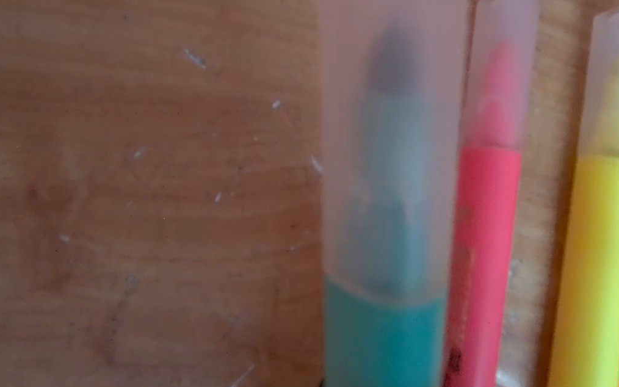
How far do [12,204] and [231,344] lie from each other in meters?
0.061

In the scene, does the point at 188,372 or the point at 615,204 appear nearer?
the point at 615,204

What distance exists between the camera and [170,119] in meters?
0.108

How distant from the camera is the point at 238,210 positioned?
10.8cm

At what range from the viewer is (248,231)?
0.108 metres

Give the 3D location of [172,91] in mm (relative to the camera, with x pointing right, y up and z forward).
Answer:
(-33, 24, 108)

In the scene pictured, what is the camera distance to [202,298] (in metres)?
0.109

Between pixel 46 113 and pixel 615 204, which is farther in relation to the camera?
pixel 46 113

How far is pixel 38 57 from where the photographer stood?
109mm

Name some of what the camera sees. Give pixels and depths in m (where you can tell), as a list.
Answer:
- capped green pen (381, 348)
- pink pen (485, 254): 0.094 m

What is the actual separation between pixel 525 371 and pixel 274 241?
0.240 feet

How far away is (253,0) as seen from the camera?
0.106 metres

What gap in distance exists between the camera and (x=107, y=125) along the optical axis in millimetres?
109

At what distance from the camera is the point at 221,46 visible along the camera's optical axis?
10.7 centimetres

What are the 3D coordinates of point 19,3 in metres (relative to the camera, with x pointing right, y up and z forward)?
(-0.070, 0.044, 0.109)

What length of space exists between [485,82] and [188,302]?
0.089 metres

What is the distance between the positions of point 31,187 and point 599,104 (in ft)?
0.463
